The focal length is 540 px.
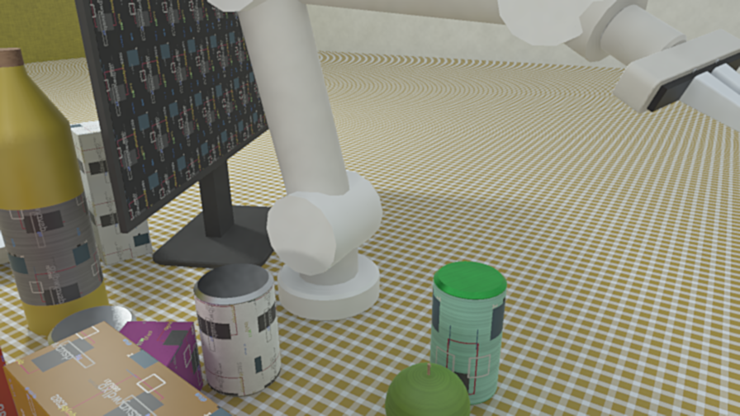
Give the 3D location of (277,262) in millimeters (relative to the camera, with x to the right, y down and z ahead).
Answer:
(-134, 79, 773)

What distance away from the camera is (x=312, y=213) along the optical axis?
588 millimetres

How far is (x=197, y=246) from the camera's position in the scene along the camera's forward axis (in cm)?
80.3

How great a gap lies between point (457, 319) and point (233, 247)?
0.436 meters

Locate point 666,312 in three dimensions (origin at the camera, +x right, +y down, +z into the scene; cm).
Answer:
(35.8, 12.6, 64.6)

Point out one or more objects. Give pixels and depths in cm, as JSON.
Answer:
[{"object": "can", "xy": [469, 324], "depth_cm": 46.6}, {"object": "monitor", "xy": [177, 120], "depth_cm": 66.0}, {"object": "bottle", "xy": [44, 204], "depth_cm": 56.0}]

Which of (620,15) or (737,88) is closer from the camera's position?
(737,88)

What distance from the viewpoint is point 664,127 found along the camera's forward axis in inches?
59.90

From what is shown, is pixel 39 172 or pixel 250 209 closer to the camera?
pixel 39 172

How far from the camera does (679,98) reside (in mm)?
443

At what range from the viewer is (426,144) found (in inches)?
53.87

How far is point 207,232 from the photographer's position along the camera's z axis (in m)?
0.831

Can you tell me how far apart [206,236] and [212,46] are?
285 mm

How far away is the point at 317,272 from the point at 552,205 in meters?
0.535

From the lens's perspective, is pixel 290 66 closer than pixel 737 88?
No

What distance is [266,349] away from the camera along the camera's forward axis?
509mm

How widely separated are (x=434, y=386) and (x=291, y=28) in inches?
15.10

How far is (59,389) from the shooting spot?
289mm
